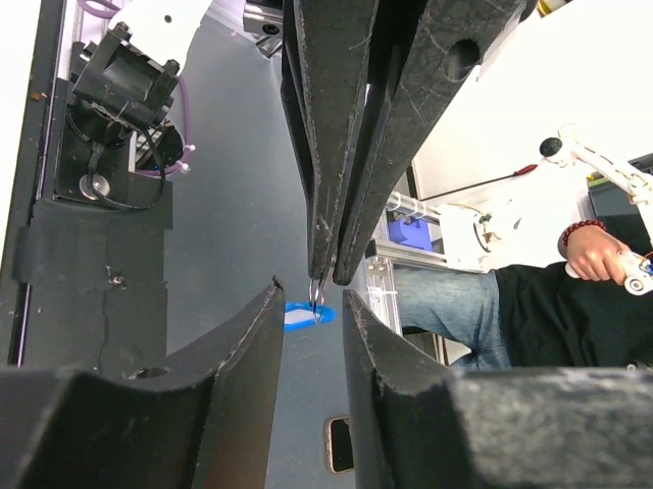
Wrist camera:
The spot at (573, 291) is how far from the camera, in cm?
92.5 cm.

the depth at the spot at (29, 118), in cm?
41.4 cm.

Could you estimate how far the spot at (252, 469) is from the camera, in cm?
9.0 cm.

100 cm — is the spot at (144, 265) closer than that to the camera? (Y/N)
Y.

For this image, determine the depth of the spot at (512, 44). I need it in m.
2.157 m.

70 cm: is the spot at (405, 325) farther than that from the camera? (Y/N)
Y.

